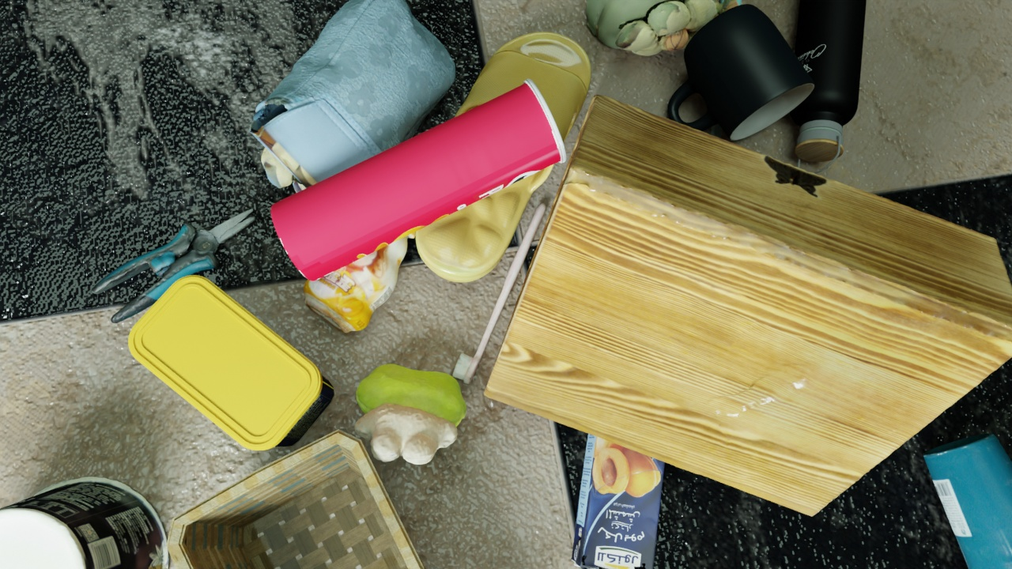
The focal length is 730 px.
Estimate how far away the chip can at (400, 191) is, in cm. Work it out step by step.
Opposite edges: (283, 247), (552, 115)
Actual span across the view: about 23.3 cm
Apparent span = sqrt((552 - 283)^2 + (247 - 115)^2) = 300 px
Distance from the camera = focal length * actual span / apparent span = 730 * 23.3 / 300 = 56.7 cm
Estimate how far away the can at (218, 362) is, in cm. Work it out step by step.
Opposite edges: (154, 304), (307, 428)
Actual span across the view: about 15.5 cm
Apparent span = sqrt((307 - 154)^2 + (428 - 304)^2) = 197 px
Distance from the camera = focal length * actual span / apparent span = 730 * 15.5 / 197 = 57.4 cm
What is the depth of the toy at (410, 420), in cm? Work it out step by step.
Opposite edges: (356, 403), (465, 403)
Actual span across the view: about 8.7 cm
Apparent span = 465 - 356 = 109 px
Distance from the camera = focal length * actual span / apparent span = 730 * 8.7 / 109 = 58.3 cm
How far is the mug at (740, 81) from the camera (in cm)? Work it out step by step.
Opposite edges: (668, 117), (783, 37)
Actual span across the view: about 13.1 cm
Apparent span = sqrt((783 - 668)^2 + (117 - 37)^2) = 140 px
Distance from the camera = focal length * actual span / apparent span = 730 * 13.1 / 140 = 68.3 cm
